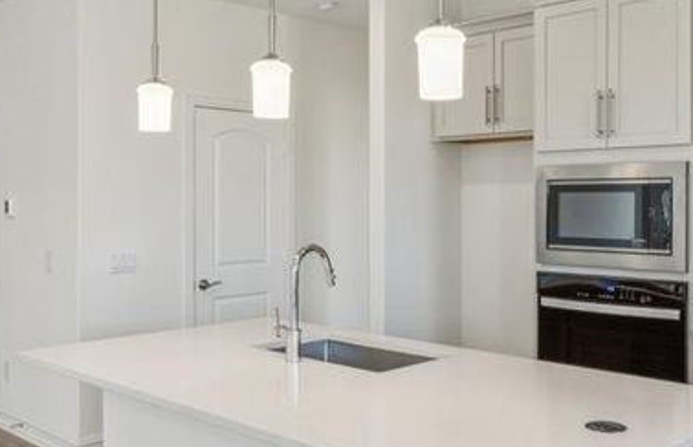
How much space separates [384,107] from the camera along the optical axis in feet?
14.9

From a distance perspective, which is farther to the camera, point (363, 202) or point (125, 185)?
point (363, 202)

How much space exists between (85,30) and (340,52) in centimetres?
187

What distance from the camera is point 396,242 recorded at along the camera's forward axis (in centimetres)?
461

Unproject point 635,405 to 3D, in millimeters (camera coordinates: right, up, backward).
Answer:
(771, -485, -2165)

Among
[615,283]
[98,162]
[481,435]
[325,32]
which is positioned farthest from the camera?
[325,32]

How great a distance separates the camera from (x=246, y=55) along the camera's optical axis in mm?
5432

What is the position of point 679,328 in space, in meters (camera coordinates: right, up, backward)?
(1.42, -0.45, -3.45)

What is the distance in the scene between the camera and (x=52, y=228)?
4.92m

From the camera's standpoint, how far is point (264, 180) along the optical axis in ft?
18.1

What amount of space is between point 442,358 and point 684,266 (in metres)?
1.24

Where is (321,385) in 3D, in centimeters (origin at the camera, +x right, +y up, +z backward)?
(-7, -49, -252)

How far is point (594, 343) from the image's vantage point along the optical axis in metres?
3.77

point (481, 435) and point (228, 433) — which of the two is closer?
point (481, 435)

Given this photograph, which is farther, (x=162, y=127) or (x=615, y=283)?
(x=615, y=283)

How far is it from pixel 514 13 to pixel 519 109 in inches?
20.7

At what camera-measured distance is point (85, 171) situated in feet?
15.4

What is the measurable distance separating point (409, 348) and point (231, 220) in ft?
8.13

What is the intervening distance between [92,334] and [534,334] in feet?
7.94

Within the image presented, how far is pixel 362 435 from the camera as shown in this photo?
6.51 ft

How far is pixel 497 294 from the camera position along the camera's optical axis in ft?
16.1

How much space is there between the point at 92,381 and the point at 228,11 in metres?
3.15

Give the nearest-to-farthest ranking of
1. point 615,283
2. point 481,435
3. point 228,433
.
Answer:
point 481,435
point 228,433
point 615,283
